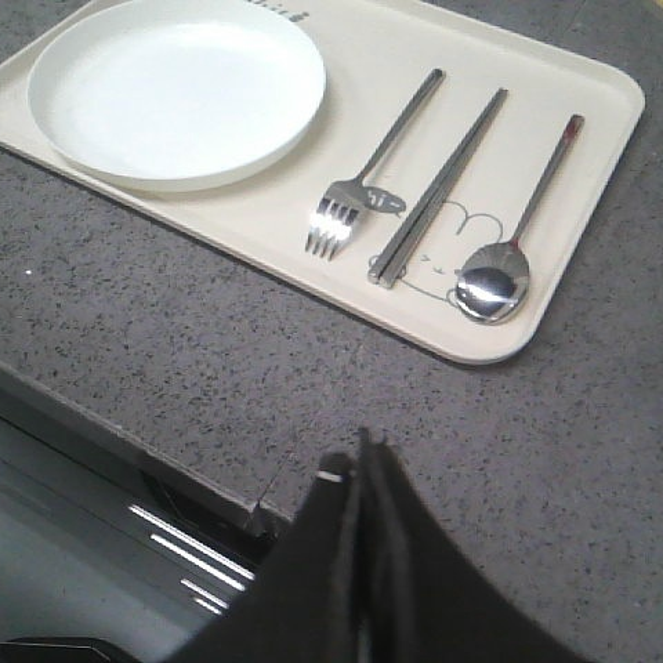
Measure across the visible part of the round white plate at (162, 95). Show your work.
Actual span ≈ 18.3 cm
Edges: (28, 95), (322, 95)
Span in pixels = 322 - 28 = 294 px
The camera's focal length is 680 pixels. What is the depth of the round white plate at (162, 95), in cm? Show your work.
Depth = focal length * actual span / span in pixels = 680 * 18.3 / 294 = 42.3 cm
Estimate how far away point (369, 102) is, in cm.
45.5
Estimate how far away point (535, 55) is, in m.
0.485
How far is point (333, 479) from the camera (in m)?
0.101
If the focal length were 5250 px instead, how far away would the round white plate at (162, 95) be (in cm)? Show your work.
Depth = focal length * actual span / span in pixels = 5250 * 18.3 / 294 = 326.8 cm
